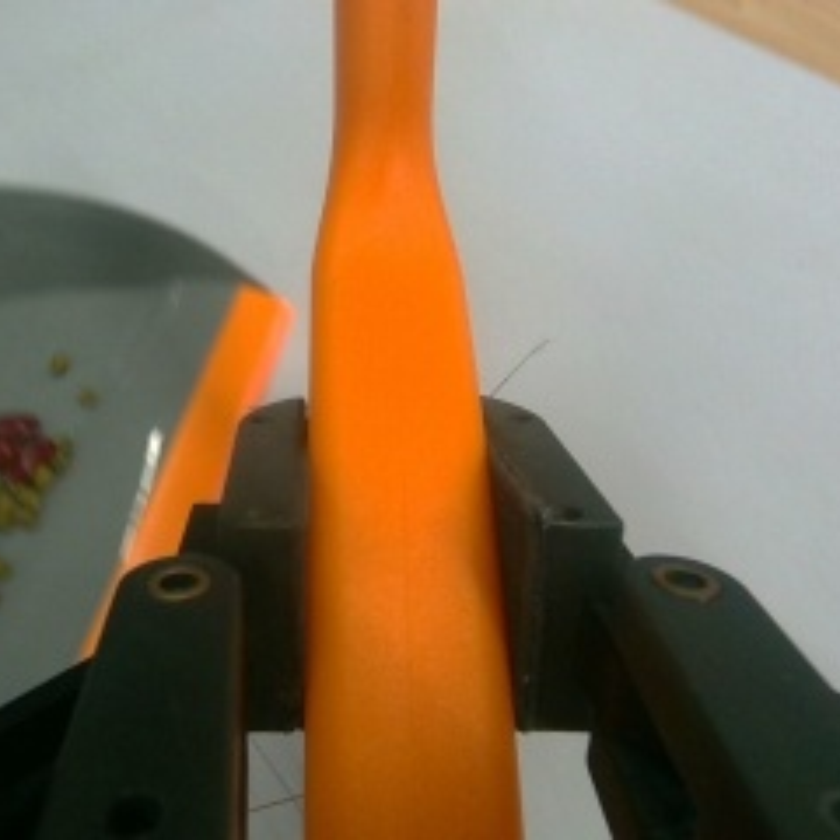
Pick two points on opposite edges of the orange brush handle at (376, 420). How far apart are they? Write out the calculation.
True span ≈ 2.1 cm
Opposite edges: (313, 420), (481, 420)
Apparent span = 481 - 313 = 168 px
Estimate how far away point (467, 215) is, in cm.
24.5
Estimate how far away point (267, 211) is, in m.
0.25
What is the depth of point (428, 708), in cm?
7.5
